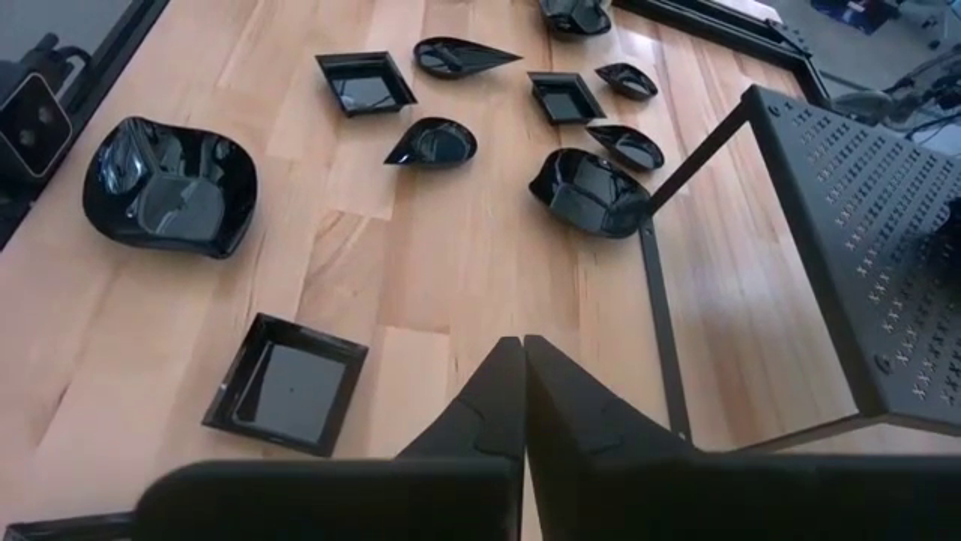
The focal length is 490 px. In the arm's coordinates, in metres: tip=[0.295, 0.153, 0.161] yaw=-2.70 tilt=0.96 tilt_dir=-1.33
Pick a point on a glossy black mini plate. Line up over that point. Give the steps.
Glossy black mini plate: pixel (628, 145)
Going straight down, the gripper lands at: (399, 489)
Gap right in the image ≈ 0.185 m
Gap up in the image ≈ 0.304 m
Image right, in the arm's axes = (cos(yaw), sin(yaw)) = (cos(-2.70), sin(-2.70)) = (-0.904, -0.427)
Image up, in the arm's axes = (-sin(yaw), cos(yaw)) = (0.427, -0.904)
Move = gap right * image right + gap up * image up = 0.185 * (-0.904, -0.427) + 0.304 * (0.427, -0.904) = (-0.037, -0.354) m
Target = tip + move = (0.295, 0.153) + (-0.037, -0.354) = (0.258, -0.201) m
Distance to move = sqrt((-0.037)^2 + (-0.354)^2) = 0.356 m
Already lined up (within 0.02 m)? 0.356 >= 0.02, so no
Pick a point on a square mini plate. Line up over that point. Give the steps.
Square mini plate: pixel (281, 400)
Going straight down, the gripper lands at: (399, 489)
Gap right in the image ≈ -0.066 m
Gap up in the image ≈ 0.038 m
Image right, in the arm's axes = (cos(yaw), sin(yaw)) = (cos(-2.70), sin(-2.70)) = (-0.904, -0.427)
Image up, in the arm's axes = (-sin(yaw), cos(yaw)) = (0.427, -0.904)
Move = gap right * image right + gap up * image up = -0.066 * (-0.904, -0.427) + 0.038 * (0.427, -0.904) = (0.076, -0.006) m
Target = tip + move = (0.295, 0.153) + (0.076, -0.006) = (0.371, 0.147) m
Distance to move = sqrt(0.076^2 + (-0.006)^2) = 0.076 m
Already lined up (within 0.02 m)? 0.076 >= 0.02, so no
